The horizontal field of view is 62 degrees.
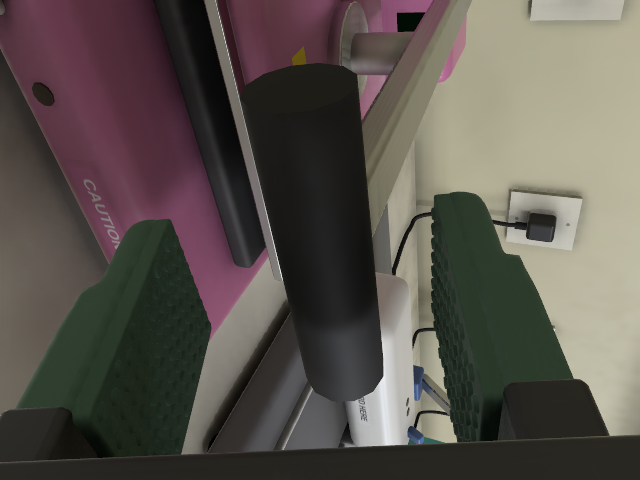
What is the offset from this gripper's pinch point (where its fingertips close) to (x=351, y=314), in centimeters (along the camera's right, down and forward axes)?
(1.0, 1.2, 0.1)

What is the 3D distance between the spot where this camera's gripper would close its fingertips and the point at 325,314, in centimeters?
1.2

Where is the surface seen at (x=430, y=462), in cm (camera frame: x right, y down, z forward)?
(1.3, 2.6, 6.2)

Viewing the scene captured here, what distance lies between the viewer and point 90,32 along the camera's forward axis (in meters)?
0.16

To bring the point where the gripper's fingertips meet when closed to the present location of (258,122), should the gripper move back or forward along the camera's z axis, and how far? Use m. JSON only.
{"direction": "back", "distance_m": 0.029}

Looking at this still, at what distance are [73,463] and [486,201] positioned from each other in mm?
714

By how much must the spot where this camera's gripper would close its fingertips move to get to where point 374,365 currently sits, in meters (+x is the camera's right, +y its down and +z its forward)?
(0.018, 0.028, 0.019)

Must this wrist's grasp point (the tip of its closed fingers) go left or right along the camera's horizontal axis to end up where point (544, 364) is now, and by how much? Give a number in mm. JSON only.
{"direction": "right", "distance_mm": 35}

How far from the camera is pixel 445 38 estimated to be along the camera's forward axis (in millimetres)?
233

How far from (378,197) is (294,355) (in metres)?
0.24

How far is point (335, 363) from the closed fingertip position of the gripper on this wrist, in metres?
0.03

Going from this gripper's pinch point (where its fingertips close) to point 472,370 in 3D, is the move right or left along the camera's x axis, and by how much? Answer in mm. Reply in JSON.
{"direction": "right", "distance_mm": 26}

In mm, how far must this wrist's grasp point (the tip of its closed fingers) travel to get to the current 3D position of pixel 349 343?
23

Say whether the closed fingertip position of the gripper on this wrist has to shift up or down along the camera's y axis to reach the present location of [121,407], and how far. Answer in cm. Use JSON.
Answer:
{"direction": "down", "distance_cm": 2.2}

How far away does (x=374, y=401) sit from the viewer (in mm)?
426

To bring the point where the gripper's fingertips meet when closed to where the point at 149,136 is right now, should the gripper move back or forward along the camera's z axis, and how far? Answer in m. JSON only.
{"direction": "forward", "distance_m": 0.057}

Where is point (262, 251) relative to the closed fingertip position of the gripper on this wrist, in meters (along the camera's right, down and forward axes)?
(-0.025, -0.001, 0.126)

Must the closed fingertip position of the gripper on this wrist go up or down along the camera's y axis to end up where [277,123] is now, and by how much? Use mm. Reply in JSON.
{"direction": "up", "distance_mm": 28}

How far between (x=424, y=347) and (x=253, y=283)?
67.7 centimetres

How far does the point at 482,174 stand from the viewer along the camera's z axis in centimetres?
70.5
